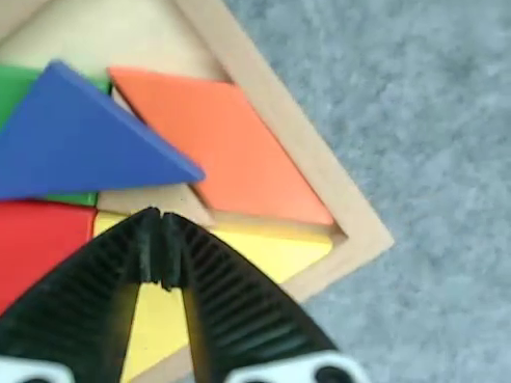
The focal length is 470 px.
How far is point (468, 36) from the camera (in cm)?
12.8
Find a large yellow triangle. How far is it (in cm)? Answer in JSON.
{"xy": [158, 335], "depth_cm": 14.0}
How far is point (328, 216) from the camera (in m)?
0.133
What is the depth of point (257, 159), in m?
0.129
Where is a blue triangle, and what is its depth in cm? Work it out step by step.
Pixel: (69, 139)
Opposite edges: (66, 65), (78, 191)
Size in the image = √((78 - 66)² + (191 - 65)²) = 127 px
Actual size ≈ 3.3 cm
Distance = focal length × actual size / size in the image = 470 × 3.3 / 127 = 12.2 cm
